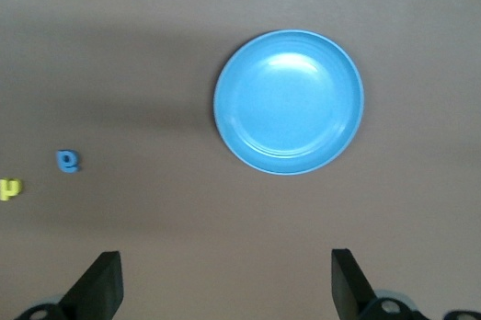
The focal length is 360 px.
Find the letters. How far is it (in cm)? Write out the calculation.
Pixel: (68, 160)
Edge pixels: (68, 149), (68, 173)
Apparent size = 173 - 149 = 24 px
Real size ≈ 3.5 cm
Distance = focal length · real size / apparent size = 360 · 3.5 / 24 = 52.5 cm
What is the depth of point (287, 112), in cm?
49.3
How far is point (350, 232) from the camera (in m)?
0.558
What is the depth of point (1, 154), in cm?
49.6
